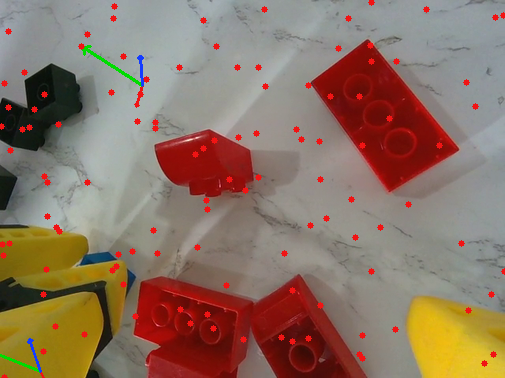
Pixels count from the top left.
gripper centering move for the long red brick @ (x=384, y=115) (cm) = right by 6, up by 5
